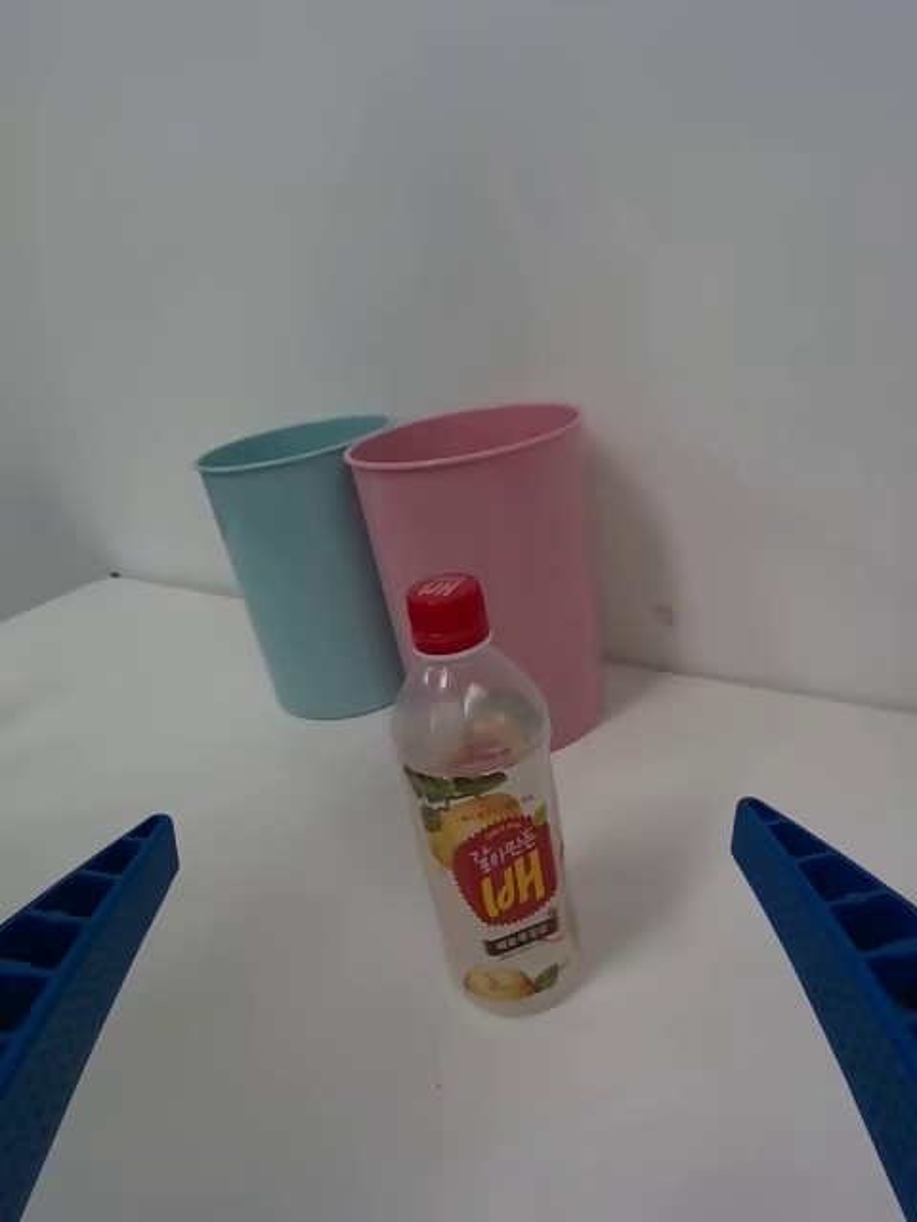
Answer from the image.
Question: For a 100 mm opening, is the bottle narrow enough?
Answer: yes

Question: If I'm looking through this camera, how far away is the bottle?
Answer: approx. 303 mm

